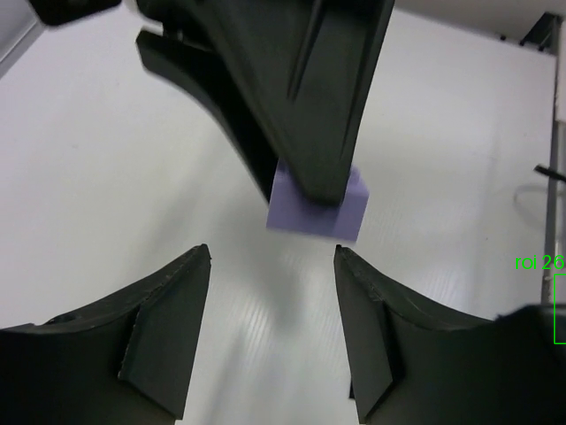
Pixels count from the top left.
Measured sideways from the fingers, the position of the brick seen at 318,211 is 1.7 cm right.
